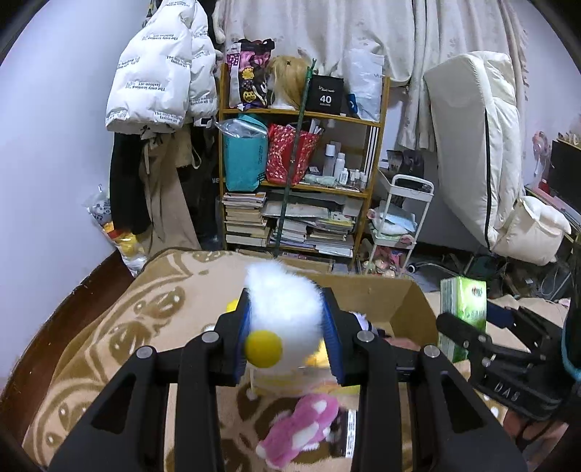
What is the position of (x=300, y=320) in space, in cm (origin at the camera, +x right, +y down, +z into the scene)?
(0.6, 4.0, 10.2)

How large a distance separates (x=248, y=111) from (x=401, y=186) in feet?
2.253

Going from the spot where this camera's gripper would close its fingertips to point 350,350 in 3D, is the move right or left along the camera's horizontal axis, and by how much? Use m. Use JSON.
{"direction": "right", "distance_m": 0.024}

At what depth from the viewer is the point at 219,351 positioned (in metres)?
0.073

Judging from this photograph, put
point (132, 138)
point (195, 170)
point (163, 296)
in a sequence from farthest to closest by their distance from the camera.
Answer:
1. point (195, 170)
2. point (132, 138)
3. point (163, 296)

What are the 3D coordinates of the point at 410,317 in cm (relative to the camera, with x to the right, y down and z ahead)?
(20.0, 13.0, 30.6)

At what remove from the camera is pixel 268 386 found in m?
0.222

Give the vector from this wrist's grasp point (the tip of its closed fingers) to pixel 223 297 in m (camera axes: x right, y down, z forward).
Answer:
(-0.120, 0.079, 0.271)

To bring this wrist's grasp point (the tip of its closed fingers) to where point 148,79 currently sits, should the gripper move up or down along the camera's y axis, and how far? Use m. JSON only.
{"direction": "up", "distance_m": 0.518}

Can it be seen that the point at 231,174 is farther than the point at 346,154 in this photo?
No

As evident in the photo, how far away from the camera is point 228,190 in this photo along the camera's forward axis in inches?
38.64

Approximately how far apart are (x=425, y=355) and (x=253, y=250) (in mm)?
1116

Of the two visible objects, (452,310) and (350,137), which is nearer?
(452,310)

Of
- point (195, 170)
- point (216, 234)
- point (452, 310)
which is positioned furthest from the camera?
point (216, 234)

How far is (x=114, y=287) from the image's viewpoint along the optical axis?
956 millimetres

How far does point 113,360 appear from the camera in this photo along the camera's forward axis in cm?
24.4

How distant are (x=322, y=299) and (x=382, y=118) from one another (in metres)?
0.916

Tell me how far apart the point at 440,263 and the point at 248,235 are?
1.144 m

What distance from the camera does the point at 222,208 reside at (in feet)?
3.394

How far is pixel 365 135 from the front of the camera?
3.436 feet

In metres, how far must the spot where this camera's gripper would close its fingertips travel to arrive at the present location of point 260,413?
0.219

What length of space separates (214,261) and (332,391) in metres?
0.380

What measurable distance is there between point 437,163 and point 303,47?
0.933 metres

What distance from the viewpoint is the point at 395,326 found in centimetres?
34.6

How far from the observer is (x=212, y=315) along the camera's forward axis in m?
0.360

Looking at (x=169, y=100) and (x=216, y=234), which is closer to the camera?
(x=169, y=100)

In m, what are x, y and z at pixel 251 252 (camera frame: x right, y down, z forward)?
(-0.183, 0.080, 1.145)
